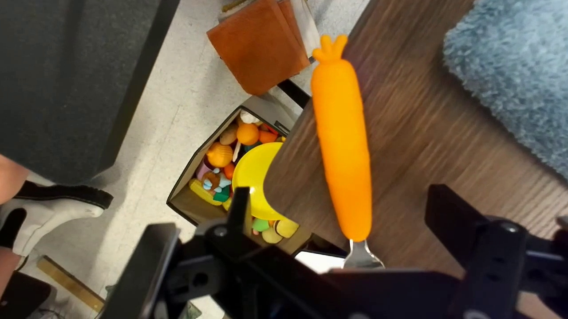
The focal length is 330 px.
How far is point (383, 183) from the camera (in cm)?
16.6
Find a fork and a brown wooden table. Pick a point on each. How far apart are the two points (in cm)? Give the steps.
Fork: pixel (344, 145), depth: about 14.5 cm
Brown wooden table: pixel (404, 145), depth: about 15.9 cm
Offset in the image plane: about 3.2 cm
Depth offset = 15.9 - 14.5 = 1.4 cm
Total distance = sqrt(offset in the image plane^2 + depth offset^2) = sqrt(3.2^2 + 1.4^2) = 3.5 cm
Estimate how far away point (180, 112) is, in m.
0.902
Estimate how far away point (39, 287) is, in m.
1.079
